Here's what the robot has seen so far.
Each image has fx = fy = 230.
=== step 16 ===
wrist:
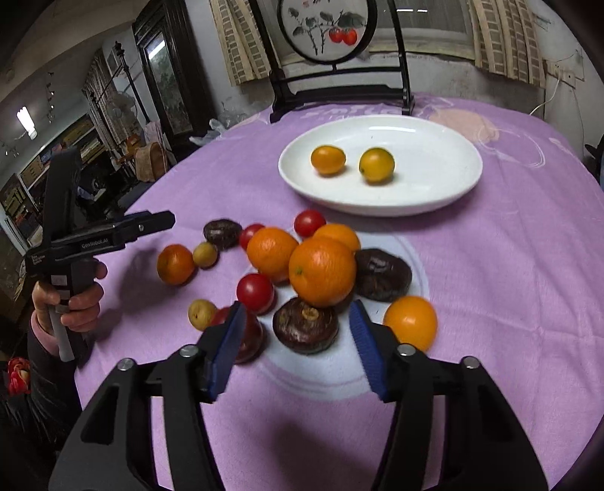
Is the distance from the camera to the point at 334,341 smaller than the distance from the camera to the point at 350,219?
Yes
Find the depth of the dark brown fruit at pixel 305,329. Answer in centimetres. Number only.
13.7
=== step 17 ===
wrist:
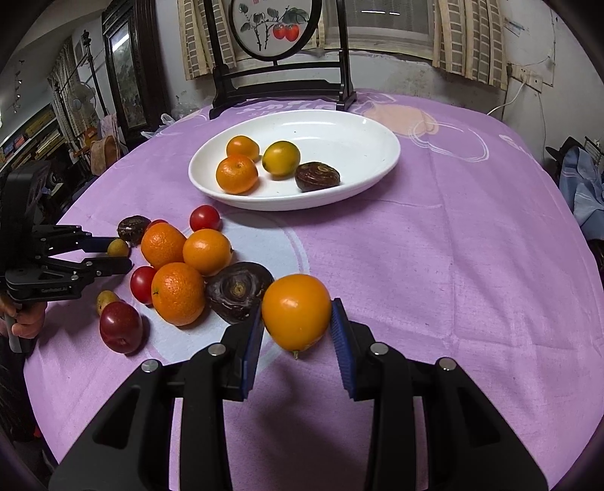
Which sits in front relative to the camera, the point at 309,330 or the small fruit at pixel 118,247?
point at 309,330
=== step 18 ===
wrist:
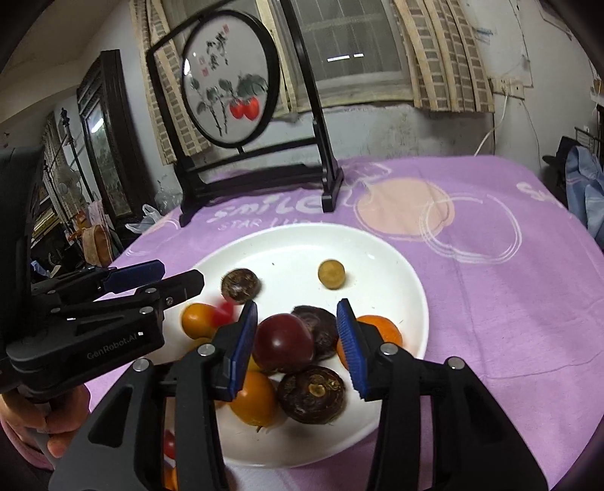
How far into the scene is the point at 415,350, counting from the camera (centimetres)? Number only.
12.3
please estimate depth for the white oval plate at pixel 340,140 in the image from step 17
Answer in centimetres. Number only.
30.2
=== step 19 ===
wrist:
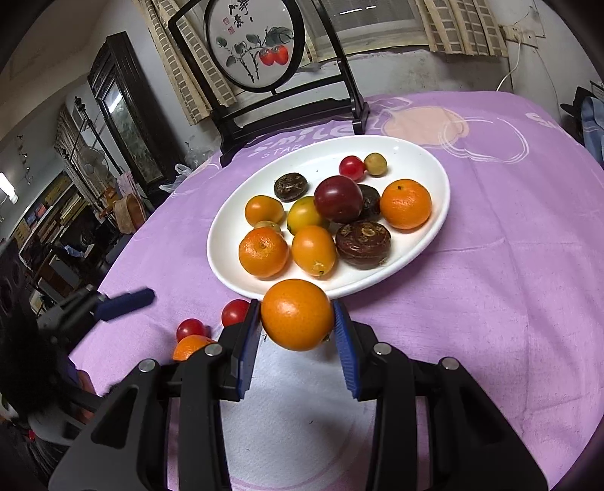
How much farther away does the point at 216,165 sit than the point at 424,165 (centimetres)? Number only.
34.6
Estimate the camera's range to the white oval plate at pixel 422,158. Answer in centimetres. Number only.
20.8
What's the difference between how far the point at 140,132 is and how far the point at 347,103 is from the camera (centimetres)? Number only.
76.2
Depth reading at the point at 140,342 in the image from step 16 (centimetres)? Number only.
17.8
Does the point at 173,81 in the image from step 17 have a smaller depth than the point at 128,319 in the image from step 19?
No
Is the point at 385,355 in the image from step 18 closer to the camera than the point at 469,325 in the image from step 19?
Yes
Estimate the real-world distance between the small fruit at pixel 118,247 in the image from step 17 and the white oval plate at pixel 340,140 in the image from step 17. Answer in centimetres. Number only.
31.4
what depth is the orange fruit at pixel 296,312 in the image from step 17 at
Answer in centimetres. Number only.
10.1
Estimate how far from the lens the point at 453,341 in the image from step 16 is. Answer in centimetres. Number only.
11.9
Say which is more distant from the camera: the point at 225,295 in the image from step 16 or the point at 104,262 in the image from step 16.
point at 104,262 in the image from step 16
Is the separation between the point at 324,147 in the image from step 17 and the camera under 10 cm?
No
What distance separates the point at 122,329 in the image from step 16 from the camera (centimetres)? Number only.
19.3
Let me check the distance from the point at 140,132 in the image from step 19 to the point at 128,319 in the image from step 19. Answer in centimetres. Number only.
151.2
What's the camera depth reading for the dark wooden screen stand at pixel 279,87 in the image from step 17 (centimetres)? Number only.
47.6
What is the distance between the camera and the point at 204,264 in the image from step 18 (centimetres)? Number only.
26.9
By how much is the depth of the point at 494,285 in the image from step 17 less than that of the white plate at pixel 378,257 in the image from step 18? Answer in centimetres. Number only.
8.0
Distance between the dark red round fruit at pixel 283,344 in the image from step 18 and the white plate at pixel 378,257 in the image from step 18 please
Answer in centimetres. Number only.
13.0
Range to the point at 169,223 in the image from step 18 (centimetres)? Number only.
50.3
